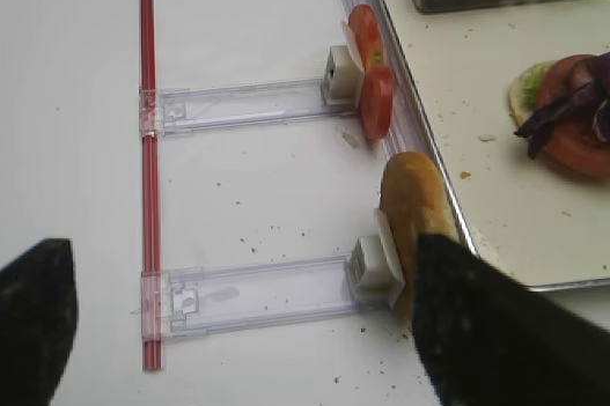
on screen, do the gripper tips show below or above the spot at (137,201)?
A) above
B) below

B

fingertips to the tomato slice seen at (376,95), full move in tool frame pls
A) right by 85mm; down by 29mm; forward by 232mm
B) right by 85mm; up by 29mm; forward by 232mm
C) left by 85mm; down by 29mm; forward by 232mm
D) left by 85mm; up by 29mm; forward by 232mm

A

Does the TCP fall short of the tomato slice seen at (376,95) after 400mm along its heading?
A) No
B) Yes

A

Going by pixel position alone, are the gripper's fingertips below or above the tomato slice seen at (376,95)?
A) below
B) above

A

